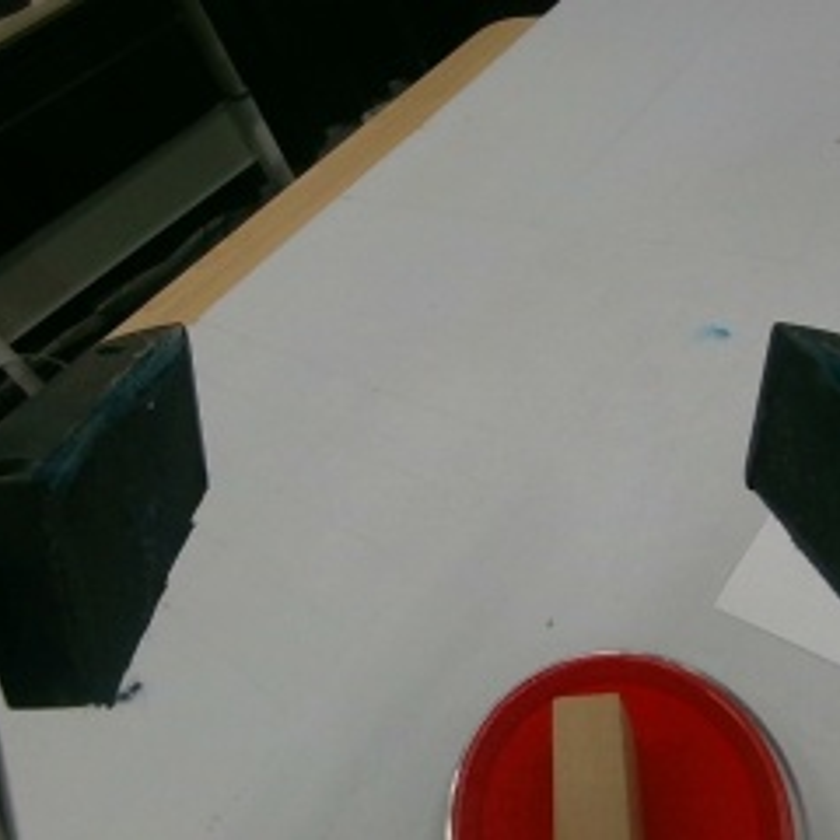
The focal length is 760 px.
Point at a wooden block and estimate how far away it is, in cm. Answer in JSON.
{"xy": [593, 771], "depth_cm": 15.6}
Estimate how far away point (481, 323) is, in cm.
33.3
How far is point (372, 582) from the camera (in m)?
0.257
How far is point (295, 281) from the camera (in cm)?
41.5
